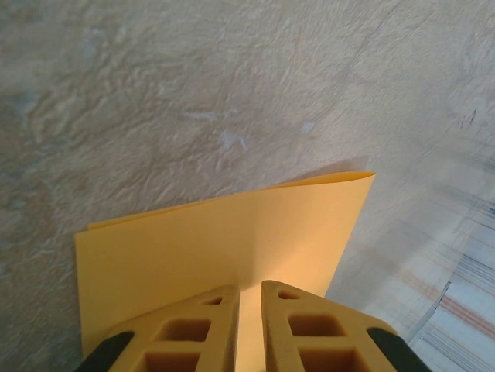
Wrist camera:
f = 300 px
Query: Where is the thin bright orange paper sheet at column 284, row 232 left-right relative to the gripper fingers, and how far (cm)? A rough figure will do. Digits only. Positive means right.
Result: 1
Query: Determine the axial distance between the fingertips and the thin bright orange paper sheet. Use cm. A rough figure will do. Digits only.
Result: 1
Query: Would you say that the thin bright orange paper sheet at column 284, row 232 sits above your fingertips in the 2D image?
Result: yes
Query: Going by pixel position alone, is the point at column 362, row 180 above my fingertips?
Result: yes
